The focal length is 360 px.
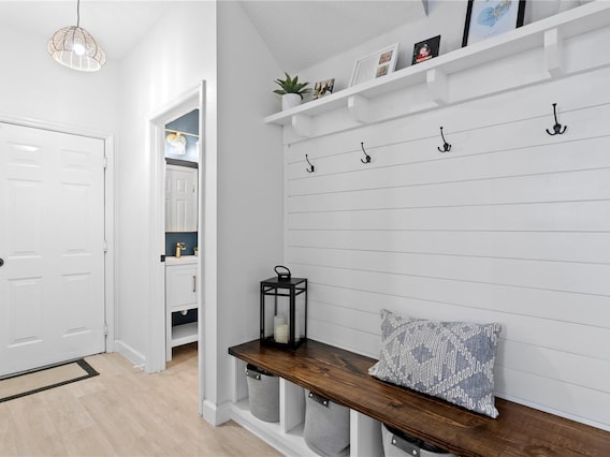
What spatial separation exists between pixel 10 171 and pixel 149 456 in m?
2.54

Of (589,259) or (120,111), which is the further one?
(120,111)

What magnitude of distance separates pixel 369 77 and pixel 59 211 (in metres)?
2.89

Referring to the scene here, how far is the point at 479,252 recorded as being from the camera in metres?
1.64

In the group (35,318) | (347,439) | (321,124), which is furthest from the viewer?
(35,318)

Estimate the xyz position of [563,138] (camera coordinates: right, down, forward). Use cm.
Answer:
(105, -36, 141)

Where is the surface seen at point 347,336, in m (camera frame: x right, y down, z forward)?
(0.26, 0.66, 2.19)

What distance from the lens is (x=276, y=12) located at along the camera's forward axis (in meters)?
2.26

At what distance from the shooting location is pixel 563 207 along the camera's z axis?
141 cm

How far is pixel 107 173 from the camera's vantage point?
347 centimetres

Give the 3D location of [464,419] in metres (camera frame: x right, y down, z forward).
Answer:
(0.62, 0.75, 1.37)

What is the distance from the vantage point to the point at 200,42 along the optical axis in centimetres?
236

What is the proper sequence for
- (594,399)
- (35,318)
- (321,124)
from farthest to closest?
(35,318) > (321,124) > (594,399)

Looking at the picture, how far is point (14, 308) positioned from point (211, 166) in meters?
2.22

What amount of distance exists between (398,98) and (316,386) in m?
1.53

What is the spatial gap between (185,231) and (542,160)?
10.6ft

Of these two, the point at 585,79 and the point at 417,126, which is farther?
the point at 417,126

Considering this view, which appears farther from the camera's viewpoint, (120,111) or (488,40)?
(120,111)

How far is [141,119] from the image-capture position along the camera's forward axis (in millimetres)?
3118

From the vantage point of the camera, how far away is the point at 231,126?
2.27m

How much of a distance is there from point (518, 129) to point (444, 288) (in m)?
0.80

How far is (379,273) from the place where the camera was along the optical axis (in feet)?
6.67

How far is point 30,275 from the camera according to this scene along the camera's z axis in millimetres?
3079
